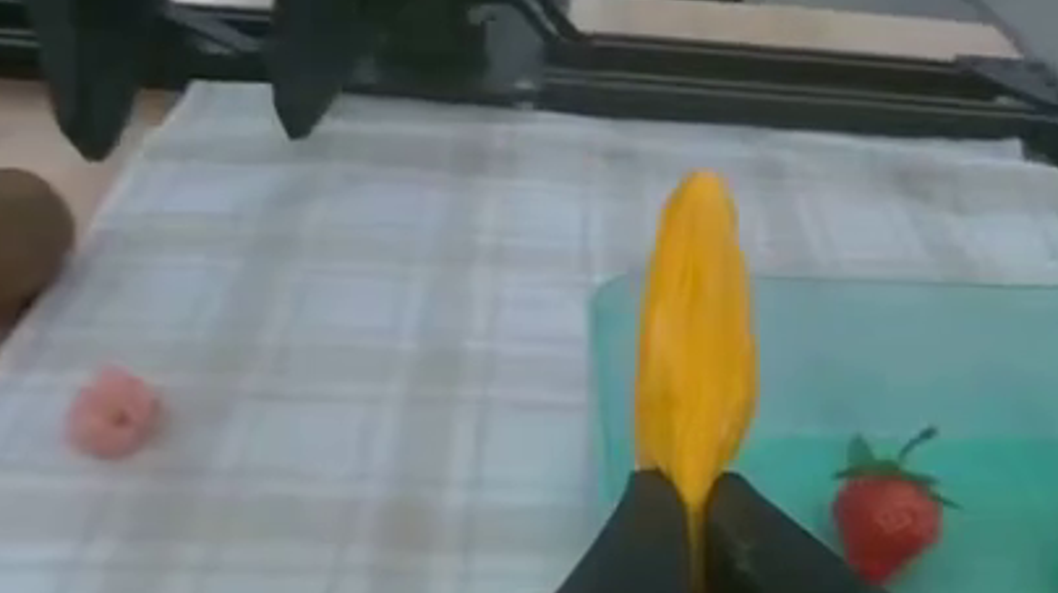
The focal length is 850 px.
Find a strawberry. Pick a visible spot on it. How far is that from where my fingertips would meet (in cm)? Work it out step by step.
Where the fingertips would meet: at (671, 526), depth ≈ 10.9 cm
Strawberry: at (886, 508), depth ≈ 26.2 cm
Forward = object depth − fingertip depth = 26.2 − 10.9 = 15.3 cm
Right of the fingertips ≈ 8.1 cm
Down from the fingertips ≈ 2.0 cm
Total distance = √(forward² + right² + down²) = √(15.3² + 8.1² + 2.0²) = 17.4 cm
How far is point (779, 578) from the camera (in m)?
0.074
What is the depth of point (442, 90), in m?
0.460
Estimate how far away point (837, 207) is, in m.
0.428
